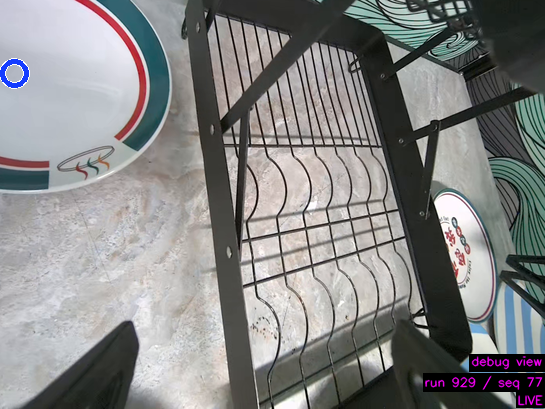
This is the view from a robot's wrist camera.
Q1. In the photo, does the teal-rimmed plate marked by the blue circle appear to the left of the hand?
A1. Yes

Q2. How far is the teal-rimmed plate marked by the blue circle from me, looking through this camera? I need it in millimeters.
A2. 206mm

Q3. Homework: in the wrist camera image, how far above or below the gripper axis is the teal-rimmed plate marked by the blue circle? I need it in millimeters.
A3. Up 64mm

